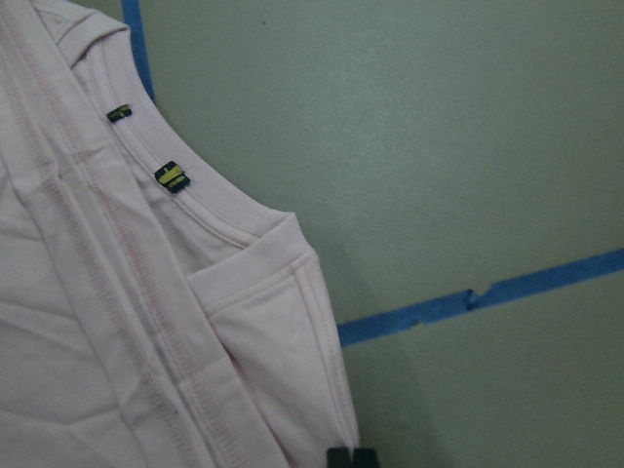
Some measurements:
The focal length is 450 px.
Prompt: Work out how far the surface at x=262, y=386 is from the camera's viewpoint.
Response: About 0.177 m

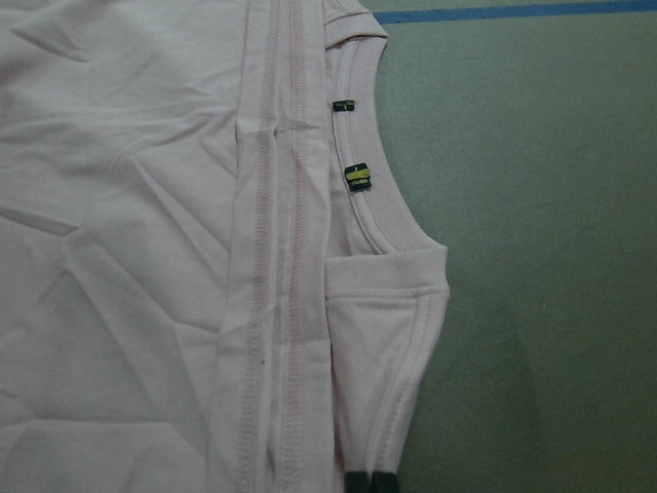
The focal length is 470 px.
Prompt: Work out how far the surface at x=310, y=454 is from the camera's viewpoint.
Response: About 0.199 m

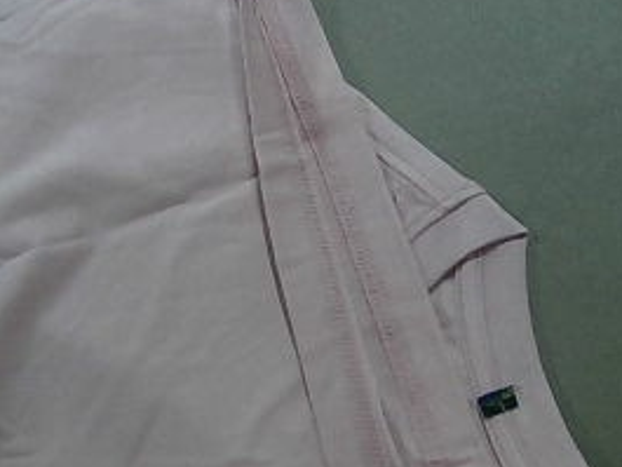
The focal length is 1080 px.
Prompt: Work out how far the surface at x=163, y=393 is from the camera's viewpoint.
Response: About 0.373 m

